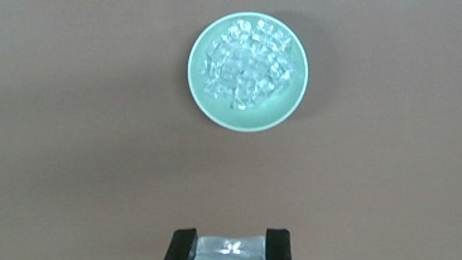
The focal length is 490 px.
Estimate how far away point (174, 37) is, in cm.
59.1
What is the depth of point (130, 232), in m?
0.63
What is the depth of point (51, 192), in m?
0.62
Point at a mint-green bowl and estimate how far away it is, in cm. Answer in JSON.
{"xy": [264, 116], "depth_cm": 57.3}
